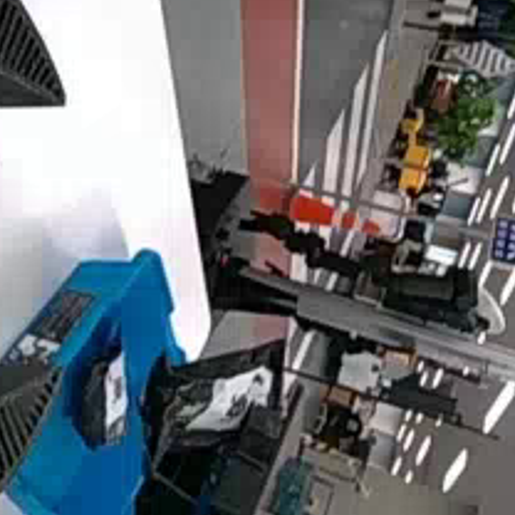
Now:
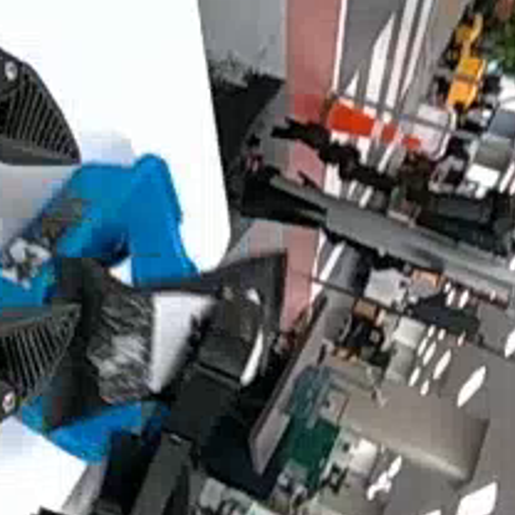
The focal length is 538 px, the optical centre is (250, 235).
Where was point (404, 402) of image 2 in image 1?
[389, 492]
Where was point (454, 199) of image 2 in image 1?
[417, 278]
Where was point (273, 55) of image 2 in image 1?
[235, 153]
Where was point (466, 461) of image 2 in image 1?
out of view
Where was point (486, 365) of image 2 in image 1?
[467, 446]
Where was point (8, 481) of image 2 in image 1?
out of view
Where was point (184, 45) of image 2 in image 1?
[168, 153]
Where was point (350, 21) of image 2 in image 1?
[303, 118]
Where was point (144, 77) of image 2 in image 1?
[135, 182]
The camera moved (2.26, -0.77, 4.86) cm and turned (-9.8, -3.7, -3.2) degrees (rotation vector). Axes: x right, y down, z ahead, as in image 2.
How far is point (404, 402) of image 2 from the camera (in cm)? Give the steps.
Same point in image 1: (389, 492)
Lens distortion: small
With the camera's turn undone = (389, 492) rotated by (9.8, 3.7, 3.2) degrees = (405, 398)
Disparity in y = 398 - 402 = -4 px, too small to triangulate
Estimated depth ≈ 737.1 cm
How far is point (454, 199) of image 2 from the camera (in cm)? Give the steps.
Same point in image 1: (417, 278)
Lens distortion: small
With the camera's turn undone = (417, 278) rotated by (9.8, 3.7, 3.2) degrees = (456, 196)
Disparity in y = 196 - 199 = -3 px, too small to triangulate
Estimated depth ≈ 183.7 cm
